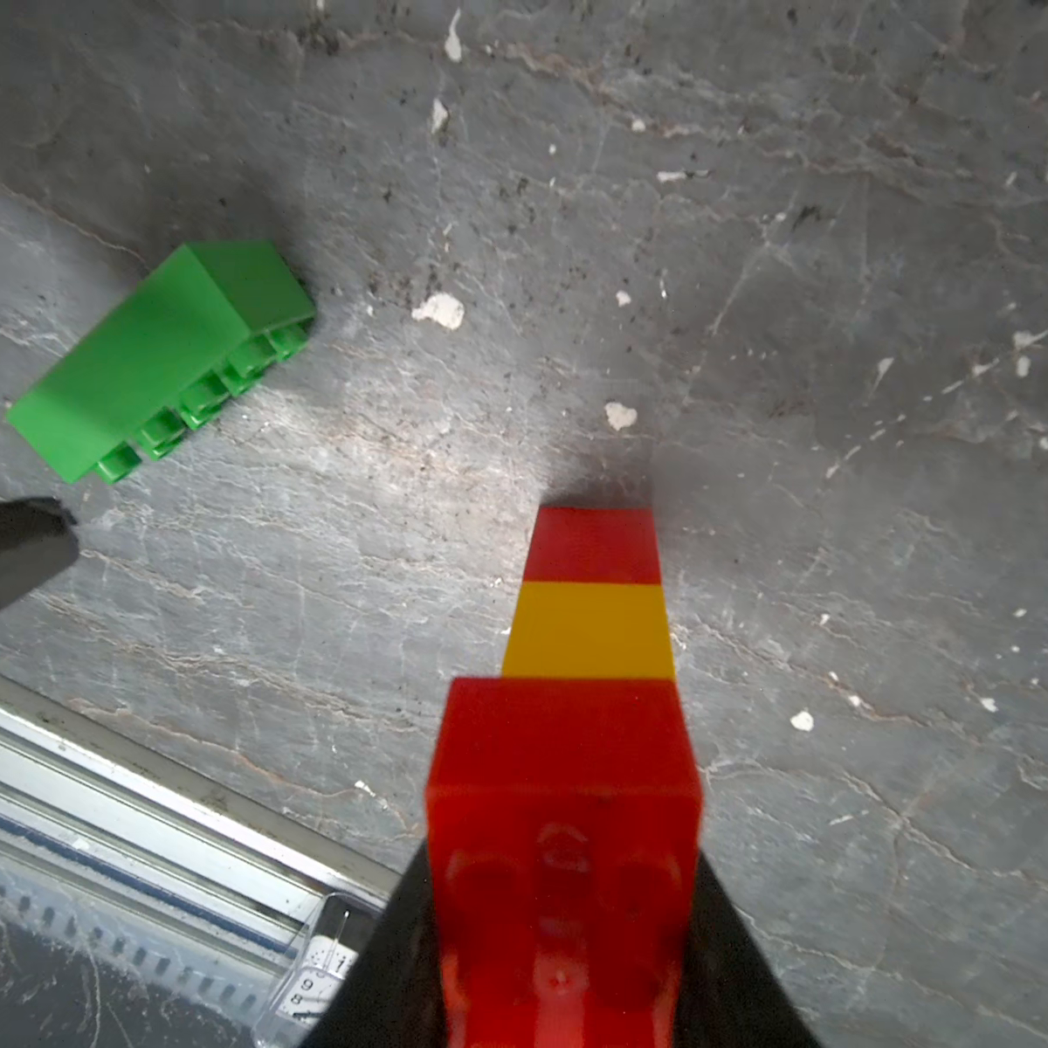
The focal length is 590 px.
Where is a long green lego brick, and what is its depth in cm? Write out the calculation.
Position in the image: (221, 311)
Endpoints: (39, 454), (284, 263)
Size in pixels = √((284 − 39)² + (454 − 263)²) = 311 px
Physical size ≈ 6.9 cm
Distance = focal length × physical size / size in pixels = 590 × 6.9 / 311 = 13.1 cm
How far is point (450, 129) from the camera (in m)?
0.130
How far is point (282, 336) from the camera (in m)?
0.138
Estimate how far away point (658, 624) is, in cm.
12.0
